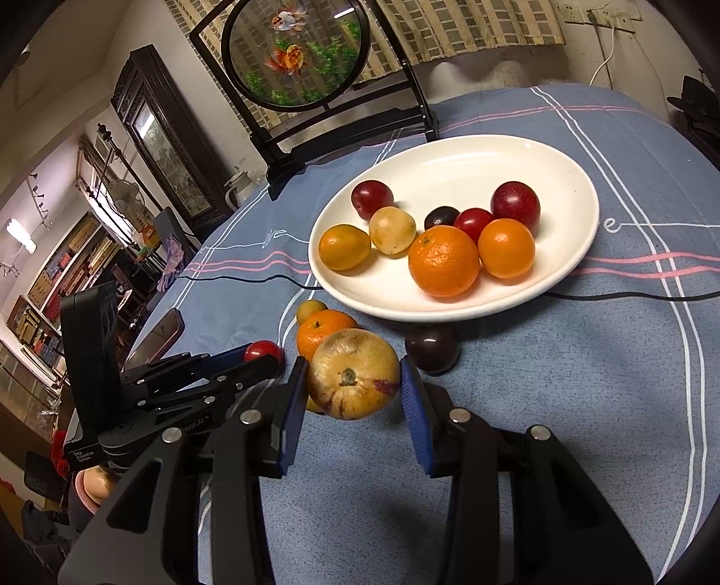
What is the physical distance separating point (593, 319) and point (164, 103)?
1836 millimetres

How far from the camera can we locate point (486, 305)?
0.126 meters

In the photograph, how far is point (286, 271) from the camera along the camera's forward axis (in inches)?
11.16

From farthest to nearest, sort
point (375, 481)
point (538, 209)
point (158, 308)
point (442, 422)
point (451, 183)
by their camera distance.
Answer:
point (158, 308) → point (451, 183) → point (538, 209) → point (375, 481) → point (442, 422)

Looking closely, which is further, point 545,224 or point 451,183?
point 451,183

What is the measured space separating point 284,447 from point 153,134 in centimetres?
192.9

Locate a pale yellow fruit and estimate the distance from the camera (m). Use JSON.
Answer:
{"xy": [353, 372], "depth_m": 0.107}

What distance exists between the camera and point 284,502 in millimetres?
127

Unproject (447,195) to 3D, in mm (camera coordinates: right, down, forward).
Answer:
(89, -96, 250)

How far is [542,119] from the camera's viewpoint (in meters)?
0.264

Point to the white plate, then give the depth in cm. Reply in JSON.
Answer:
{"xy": [562, 179], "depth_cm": 17.5}

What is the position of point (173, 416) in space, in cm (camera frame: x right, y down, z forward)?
(-9.9, 6.7, 11.5)

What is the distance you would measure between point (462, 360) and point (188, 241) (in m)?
2.244

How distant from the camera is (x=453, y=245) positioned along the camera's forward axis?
0.491 ft

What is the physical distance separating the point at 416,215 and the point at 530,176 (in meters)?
0.121

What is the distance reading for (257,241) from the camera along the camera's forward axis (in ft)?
1.327

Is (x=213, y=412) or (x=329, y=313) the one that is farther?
(x=329, y=313)

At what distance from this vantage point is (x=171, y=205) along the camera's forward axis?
162.4 cm

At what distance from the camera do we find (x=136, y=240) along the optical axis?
2430 mm
